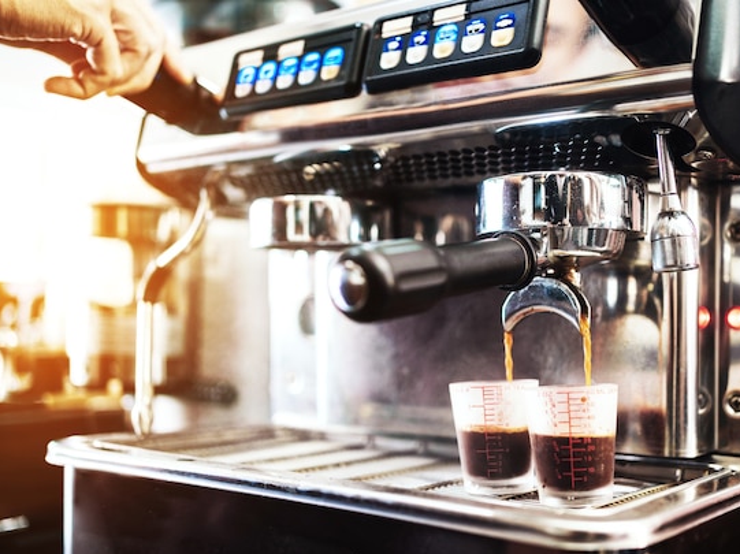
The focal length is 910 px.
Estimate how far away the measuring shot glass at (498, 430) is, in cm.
70.3
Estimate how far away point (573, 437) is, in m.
0.637
